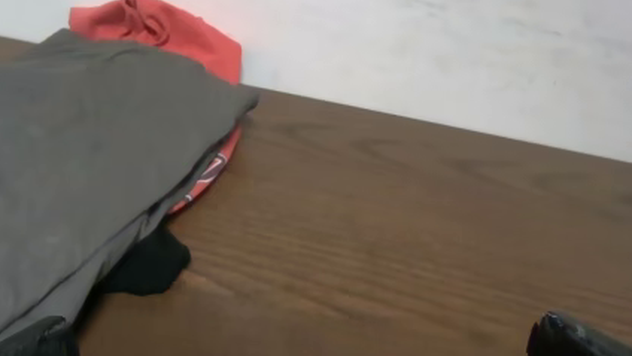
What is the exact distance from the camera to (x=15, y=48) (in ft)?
1.89

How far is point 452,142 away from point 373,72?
5.05 inches

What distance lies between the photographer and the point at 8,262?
258mm

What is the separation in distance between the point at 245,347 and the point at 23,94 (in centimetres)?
29.3

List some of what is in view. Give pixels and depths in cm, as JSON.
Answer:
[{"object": "white wall", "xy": [422, 3], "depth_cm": 55.2}, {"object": "red-orange garment", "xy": [175, 35], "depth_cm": 52.9}]

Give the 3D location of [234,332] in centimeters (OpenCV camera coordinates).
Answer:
(-5.0, 9.4, 29.5)

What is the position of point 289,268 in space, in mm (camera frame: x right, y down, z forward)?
(-19, 65, 351)

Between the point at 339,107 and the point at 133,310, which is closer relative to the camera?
the point at 133,310

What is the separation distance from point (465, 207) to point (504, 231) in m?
0.04

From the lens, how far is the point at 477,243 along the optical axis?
0.42m

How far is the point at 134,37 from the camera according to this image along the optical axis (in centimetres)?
52.9

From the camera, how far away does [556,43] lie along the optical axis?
0.57 meters

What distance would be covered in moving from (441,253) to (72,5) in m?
0.51

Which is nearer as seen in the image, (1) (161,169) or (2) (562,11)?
(1) (161,169)

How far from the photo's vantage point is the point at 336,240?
0.39 metres

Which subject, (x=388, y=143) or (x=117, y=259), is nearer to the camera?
(x=117, y=259)

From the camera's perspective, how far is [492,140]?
24.16 inches

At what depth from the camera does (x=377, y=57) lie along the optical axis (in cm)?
58.7
